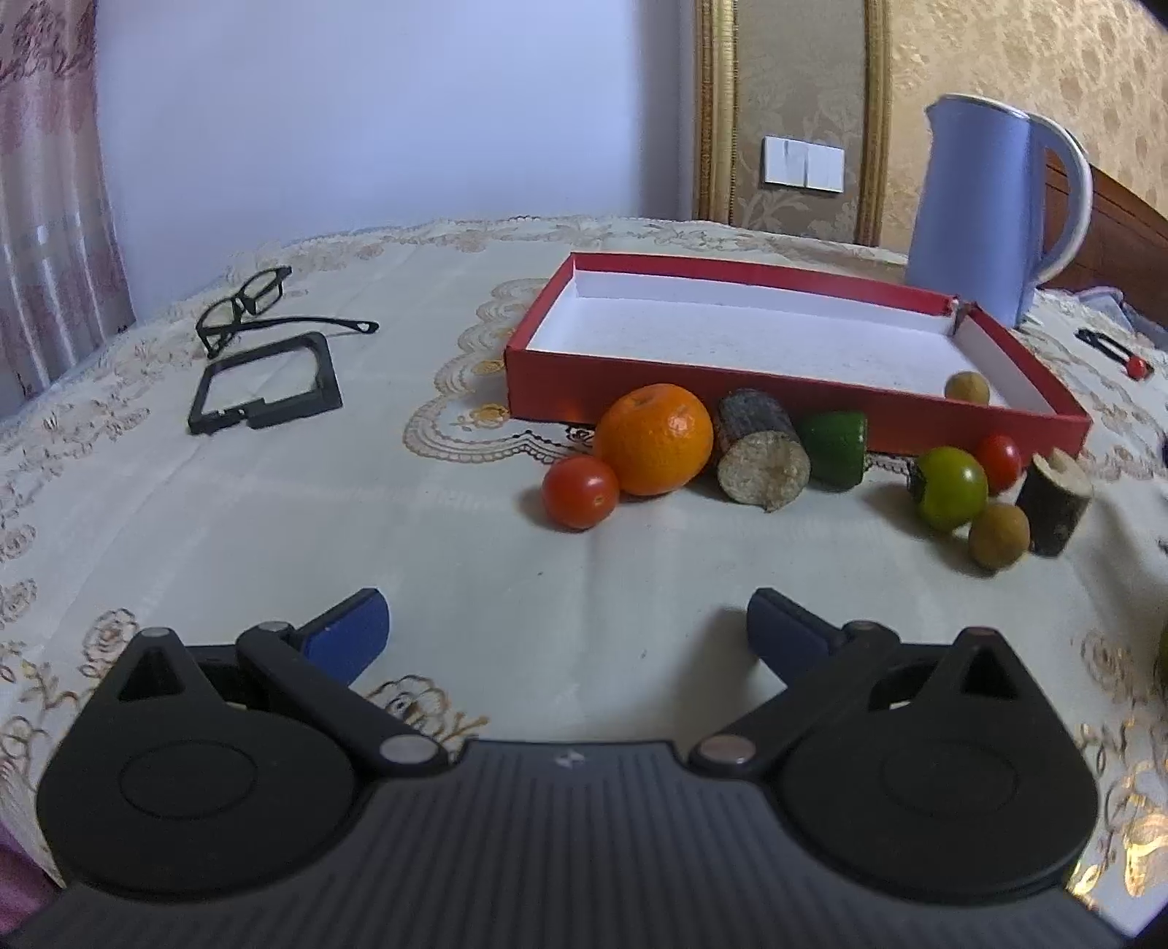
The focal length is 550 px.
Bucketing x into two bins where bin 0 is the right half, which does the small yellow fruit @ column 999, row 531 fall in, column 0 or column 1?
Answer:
Column 0.
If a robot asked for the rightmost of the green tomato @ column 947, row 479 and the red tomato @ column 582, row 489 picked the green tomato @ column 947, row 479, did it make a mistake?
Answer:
No.
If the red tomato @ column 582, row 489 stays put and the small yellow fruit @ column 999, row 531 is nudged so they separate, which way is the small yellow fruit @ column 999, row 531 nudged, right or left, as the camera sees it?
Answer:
Right.
